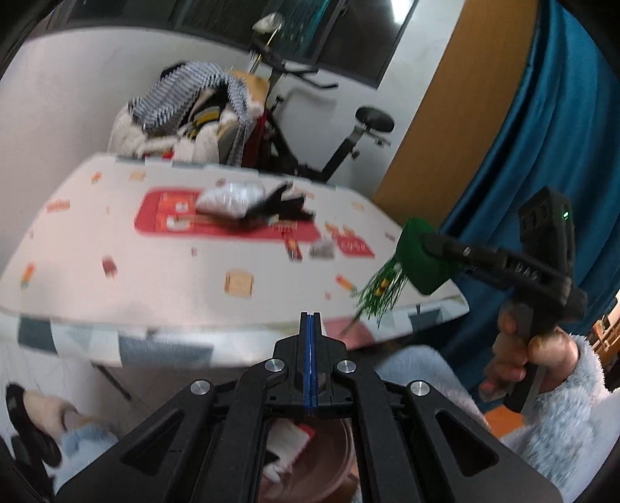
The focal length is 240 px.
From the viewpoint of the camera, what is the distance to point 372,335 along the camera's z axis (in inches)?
13.86

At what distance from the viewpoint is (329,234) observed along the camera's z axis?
53.3 cm

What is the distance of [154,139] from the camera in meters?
0.716

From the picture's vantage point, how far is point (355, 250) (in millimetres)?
523

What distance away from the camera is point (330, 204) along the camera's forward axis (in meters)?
0.679

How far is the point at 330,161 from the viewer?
1.163 meters

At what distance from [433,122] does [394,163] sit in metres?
0.222

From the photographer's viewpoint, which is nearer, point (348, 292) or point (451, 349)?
point (348, 292)

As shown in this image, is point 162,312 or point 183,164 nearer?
point 162,312

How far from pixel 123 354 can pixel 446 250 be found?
1.122 feet

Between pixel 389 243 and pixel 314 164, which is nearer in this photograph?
pixel 389 243

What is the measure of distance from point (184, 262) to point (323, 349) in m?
0.298

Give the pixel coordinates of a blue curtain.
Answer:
(542,154)

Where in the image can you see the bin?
(329, 463)

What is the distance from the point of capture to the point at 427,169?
74.3 cm

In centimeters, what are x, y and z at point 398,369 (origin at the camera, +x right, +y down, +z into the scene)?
(15.9, 19.7, 36.5)

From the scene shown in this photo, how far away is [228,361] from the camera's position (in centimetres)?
24.6

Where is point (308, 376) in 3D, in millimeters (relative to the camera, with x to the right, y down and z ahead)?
(0, 43, 78)

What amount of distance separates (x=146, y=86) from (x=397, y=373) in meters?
1.425
